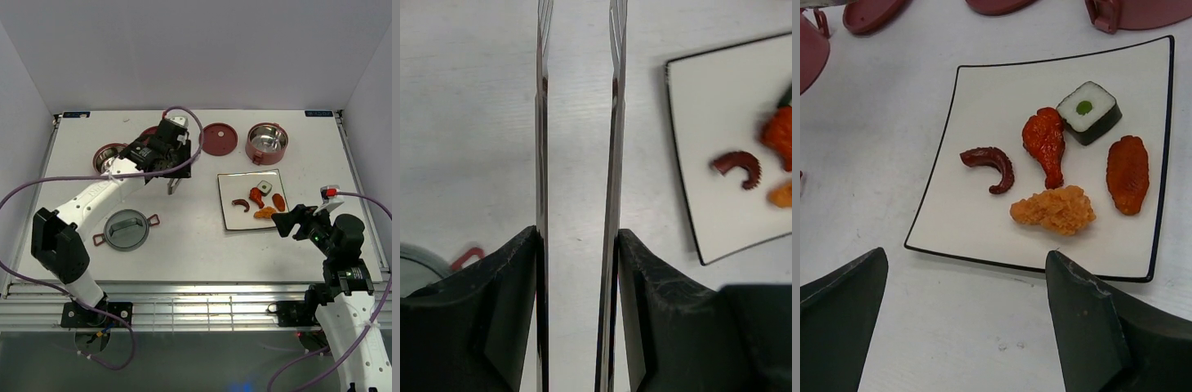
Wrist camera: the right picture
The maximum extent of the lumpy orange nugget seen at (1056,211) is roughly 2.2 inches.
To fit around the flat oval orange-brown slice seen at (1128,173), the fingers should spread 1.2 inches.
Between the lumpy orange nugget seen at (1056,211) and the plate seen at (962,232), the one lying at greater depth is the plate.
The real-world width of the plate seen at (962,232) is close to 8.7 inches.
